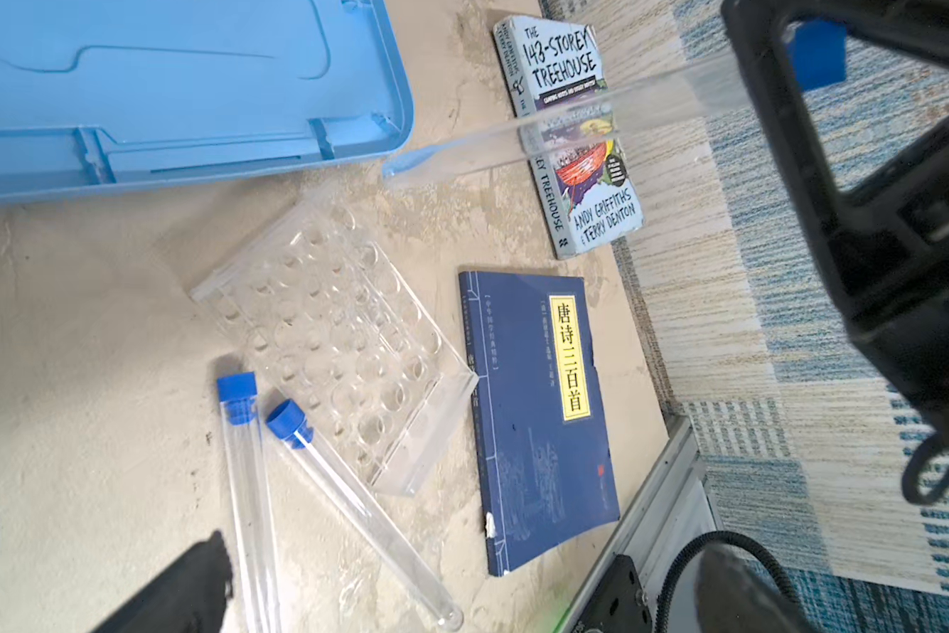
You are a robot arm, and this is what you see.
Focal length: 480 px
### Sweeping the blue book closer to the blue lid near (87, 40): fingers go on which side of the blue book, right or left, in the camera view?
Right

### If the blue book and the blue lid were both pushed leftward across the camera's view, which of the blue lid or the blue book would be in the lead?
The blue lid

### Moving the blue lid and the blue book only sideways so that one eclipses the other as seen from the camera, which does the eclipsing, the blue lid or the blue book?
The blue lid

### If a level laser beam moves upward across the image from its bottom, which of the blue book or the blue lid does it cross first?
The blue book

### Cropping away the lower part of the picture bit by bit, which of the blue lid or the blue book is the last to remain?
The blue lid

